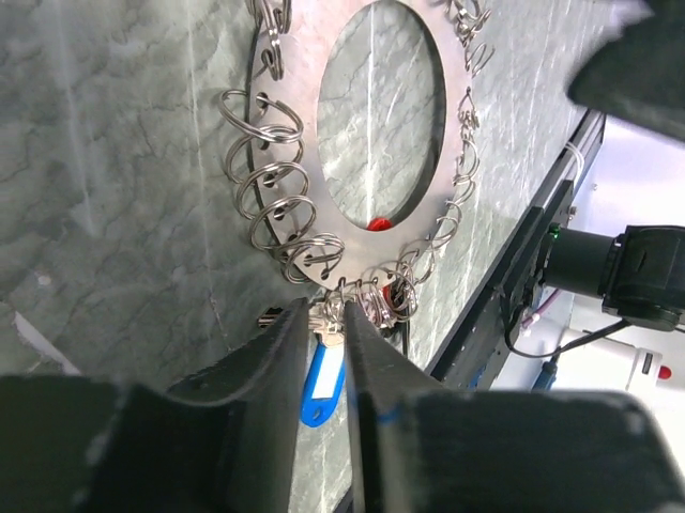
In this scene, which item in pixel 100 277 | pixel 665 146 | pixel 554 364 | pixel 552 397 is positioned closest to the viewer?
pixel 552 397

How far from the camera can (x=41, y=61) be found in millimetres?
78

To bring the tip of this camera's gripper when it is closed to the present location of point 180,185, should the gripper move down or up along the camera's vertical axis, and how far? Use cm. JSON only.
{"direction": "up", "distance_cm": 3.7}

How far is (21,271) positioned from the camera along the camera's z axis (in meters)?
0.084

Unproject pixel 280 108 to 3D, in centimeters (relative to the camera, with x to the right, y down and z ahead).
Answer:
(-1.8, -4.5, 12.4)

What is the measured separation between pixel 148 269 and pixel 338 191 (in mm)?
77

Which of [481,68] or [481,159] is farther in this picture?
[481,159]

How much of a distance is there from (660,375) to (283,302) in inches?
33.30

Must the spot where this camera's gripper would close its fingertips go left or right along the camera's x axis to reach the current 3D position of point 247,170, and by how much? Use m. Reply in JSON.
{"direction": "left", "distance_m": 0.021}

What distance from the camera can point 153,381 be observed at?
115mm

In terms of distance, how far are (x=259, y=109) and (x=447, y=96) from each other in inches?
4.67

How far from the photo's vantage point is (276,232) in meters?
0.135

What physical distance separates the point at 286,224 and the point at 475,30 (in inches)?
6.04

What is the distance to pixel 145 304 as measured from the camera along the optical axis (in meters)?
0.107

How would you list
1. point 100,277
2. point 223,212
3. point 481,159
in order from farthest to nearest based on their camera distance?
point 481,159
point 223,212
point 100,277

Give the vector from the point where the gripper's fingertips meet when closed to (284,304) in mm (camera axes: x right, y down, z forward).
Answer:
(-14, -2, 1)

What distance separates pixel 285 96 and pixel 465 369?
28.4 centimetres

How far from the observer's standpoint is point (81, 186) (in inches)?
3.50

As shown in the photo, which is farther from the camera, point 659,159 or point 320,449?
point 659,159

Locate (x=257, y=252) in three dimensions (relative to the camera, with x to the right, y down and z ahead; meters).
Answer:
(-0.027, -0.002, 0.134)

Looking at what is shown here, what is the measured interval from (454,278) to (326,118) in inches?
6.60

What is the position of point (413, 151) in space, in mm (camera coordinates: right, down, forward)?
(34, -50, 195)

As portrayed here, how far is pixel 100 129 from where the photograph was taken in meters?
0.089

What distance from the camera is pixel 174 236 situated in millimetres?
109

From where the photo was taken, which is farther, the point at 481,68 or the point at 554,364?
the point at 554,364

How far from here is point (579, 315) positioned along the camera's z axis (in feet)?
3.000

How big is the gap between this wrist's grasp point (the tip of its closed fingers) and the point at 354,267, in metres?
0.030
